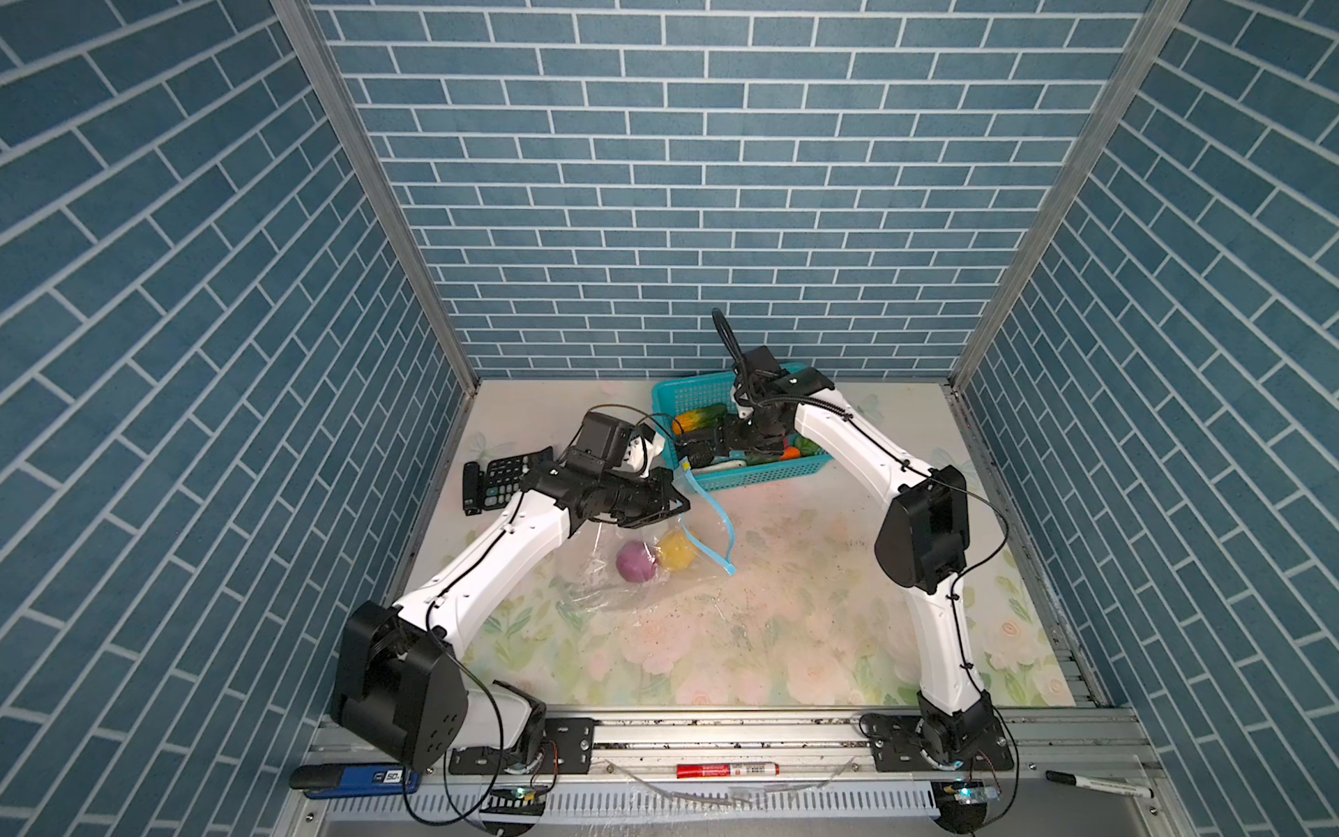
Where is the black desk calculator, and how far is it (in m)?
(500, 472), 1.048 m
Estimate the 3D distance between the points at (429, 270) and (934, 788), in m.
1.24
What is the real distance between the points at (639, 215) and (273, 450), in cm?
67.7
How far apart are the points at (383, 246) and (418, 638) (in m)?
0.79
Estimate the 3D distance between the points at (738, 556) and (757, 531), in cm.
6.3
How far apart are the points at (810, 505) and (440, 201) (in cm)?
90.2
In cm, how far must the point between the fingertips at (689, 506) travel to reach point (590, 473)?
21.2
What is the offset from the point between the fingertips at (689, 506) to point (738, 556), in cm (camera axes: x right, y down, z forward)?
8.9, 11.9, 15.9
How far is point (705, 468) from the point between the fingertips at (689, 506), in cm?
22.8
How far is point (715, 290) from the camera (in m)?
1.07
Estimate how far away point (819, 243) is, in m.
1.00
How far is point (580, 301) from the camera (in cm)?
109.5
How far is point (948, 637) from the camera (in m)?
0.61
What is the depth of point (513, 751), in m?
0.63
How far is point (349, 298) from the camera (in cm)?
84.5
